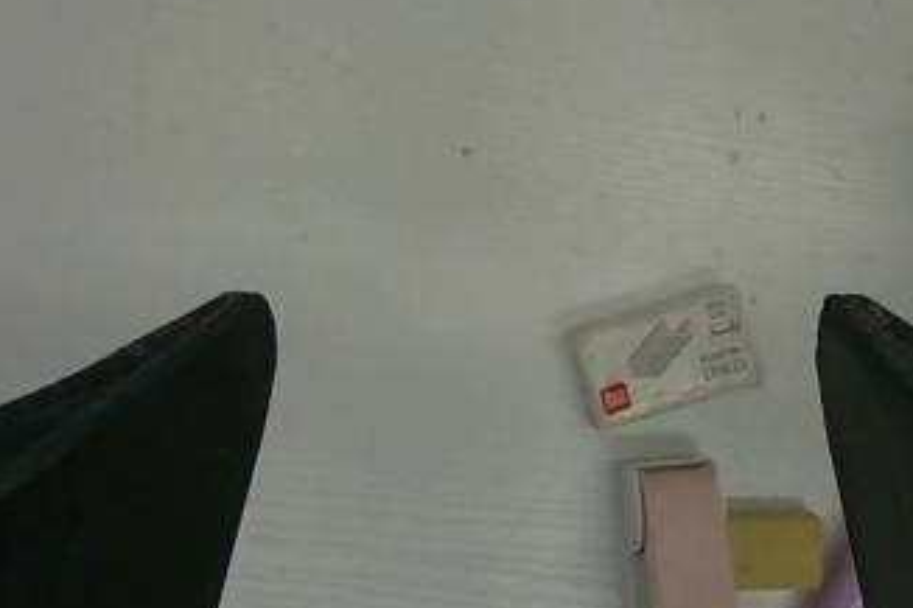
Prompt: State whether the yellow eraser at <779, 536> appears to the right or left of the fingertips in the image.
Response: Right.

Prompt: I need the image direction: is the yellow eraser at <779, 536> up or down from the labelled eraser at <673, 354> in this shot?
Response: Down.

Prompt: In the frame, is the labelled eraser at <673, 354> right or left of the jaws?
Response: Right.

